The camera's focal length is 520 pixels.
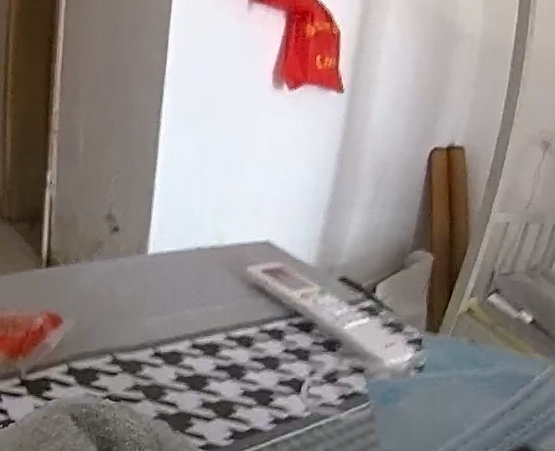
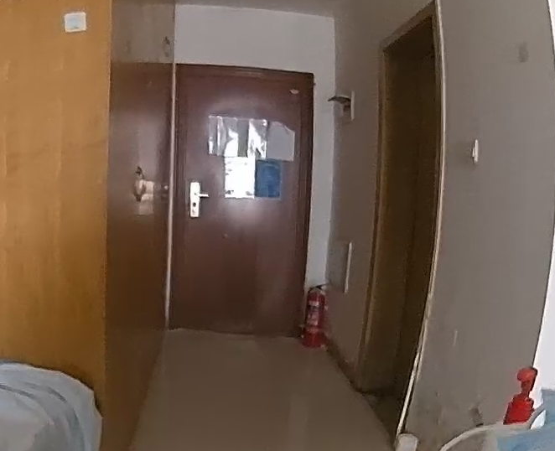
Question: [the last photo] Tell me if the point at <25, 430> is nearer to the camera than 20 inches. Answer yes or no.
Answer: no

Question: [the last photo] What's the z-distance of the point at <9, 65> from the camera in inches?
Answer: 49.1 inches from the camera.

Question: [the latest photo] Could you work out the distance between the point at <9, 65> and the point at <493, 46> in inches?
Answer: Around 62.8 inches, point to point.

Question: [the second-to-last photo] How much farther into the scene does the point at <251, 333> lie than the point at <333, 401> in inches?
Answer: by 2.7 inches

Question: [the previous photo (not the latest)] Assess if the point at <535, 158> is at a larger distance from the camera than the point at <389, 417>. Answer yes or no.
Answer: yes

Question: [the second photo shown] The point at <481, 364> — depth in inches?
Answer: Close to 66.8 inches.

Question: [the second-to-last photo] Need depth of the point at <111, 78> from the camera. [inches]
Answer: Its depth is about 60.7 inches.

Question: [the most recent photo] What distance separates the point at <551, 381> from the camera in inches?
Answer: I'd say 55.5 inches.

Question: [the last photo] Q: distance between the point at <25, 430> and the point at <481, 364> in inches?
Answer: Around 58.5 inches, point to point.

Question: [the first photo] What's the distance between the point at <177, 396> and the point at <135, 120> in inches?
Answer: About 48.9 inches, straight-line.

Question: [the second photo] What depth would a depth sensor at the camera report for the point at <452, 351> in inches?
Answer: That's 75.9 inches.

